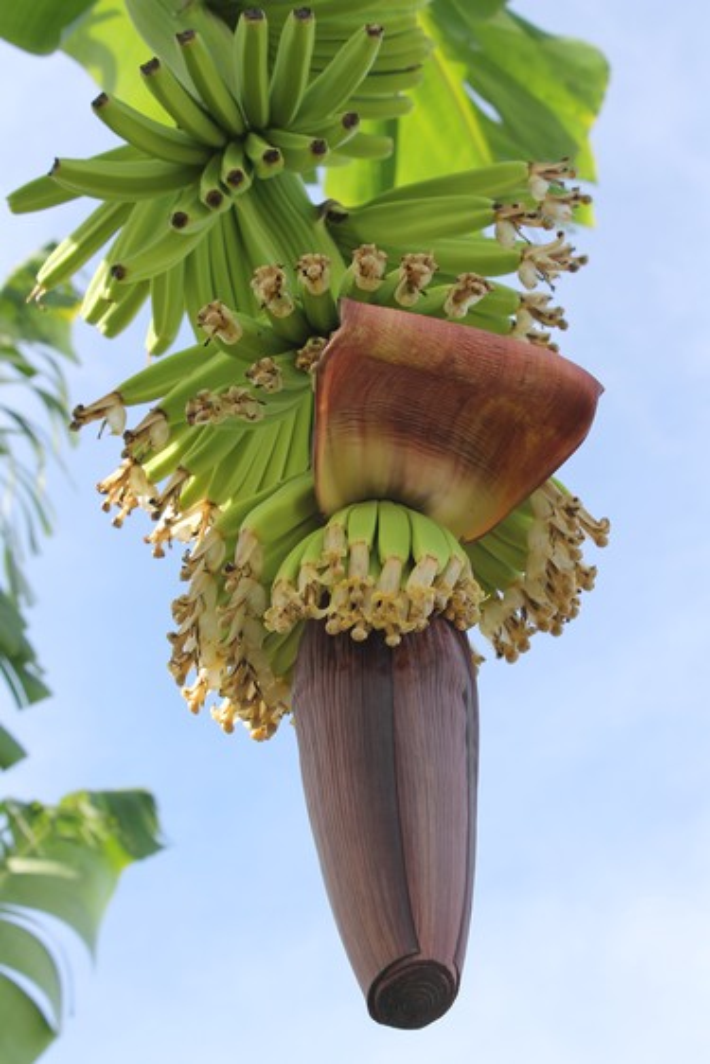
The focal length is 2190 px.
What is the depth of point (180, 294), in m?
1.58
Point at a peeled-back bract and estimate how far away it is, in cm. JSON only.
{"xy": [443, 417], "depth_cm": 131.7}
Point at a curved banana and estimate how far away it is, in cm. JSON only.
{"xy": [122, 177], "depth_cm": 146.8}
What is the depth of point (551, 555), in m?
1.40
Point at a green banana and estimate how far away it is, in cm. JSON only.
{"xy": [411, 220], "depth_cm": 146.5}
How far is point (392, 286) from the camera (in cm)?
137.0
